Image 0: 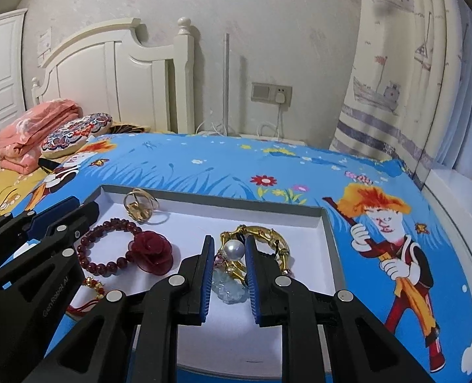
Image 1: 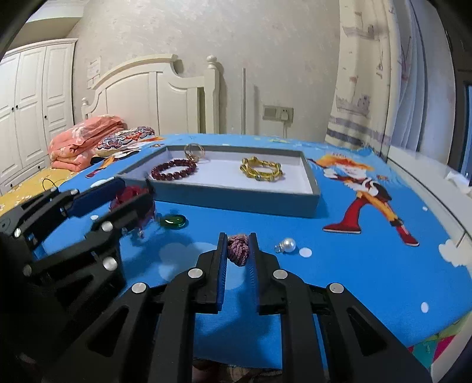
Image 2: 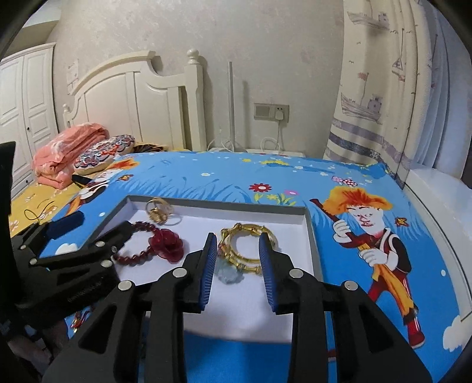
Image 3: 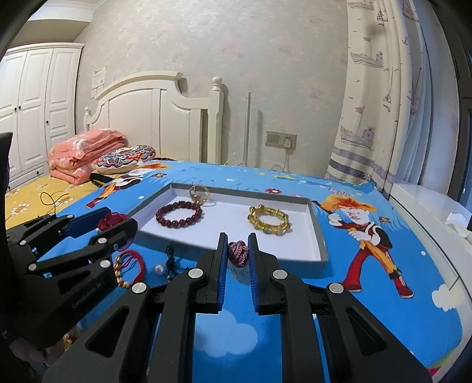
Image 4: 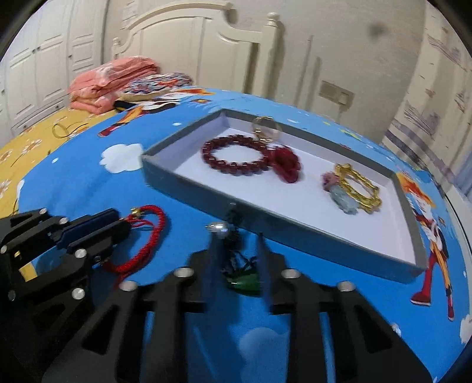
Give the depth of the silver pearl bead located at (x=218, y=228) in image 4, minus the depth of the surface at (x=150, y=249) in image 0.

-5.0 centimeters

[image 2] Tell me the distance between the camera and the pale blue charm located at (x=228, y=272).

~17.8 centimeters

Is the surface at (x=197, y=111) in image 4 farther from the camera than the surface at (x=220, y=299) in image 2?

yes

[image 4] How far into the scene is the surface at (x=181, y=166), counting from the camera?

~18.9 centimeters

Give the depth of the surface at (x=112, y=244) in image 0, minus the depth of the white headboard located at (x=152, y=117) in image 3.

-89.7 centimeters

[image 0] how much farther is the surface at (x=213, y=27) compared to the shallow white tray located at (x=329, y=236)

~47.2 centimeters

